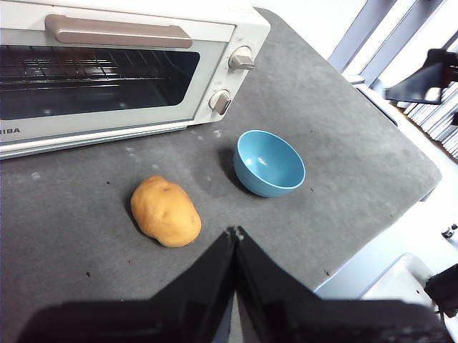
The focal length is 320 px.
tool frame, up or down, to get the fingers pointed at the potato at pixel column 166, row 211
Down
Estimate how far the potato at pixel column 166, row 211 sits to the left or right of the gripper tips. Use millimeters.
Left by 76 millimeters
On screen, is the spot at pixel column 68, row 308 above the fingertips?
No
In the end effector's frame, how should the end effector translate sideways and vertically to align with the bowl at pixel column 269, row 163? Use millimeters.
Right by 59 millimeters, down by 109 millimeters
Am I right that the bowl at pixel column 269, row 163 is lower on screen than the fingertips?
No
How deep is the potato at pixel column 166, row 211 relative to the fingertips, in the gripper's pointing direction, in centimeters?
21.5 centimeters
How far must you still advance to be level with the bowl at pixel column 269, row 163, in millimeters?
421 millimeters
